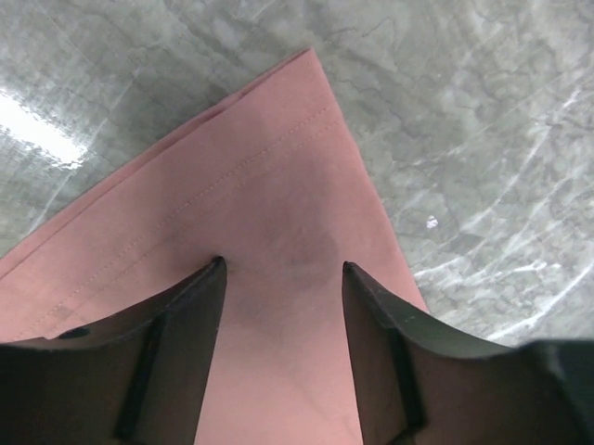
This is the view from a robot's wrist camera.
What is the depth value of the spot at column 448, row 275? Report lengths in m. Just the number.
0.204
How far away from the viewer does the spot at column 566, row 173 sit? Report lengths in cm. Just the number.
19.7
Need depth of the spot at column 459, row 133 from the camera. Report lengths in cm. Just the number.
16.2
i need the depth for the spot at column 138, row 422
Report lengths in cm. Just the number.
7.2
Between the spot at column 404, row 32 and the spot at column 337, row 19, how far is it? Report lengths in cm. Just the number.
2.7
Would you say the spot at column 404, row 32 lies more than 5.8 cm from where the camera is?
Yes
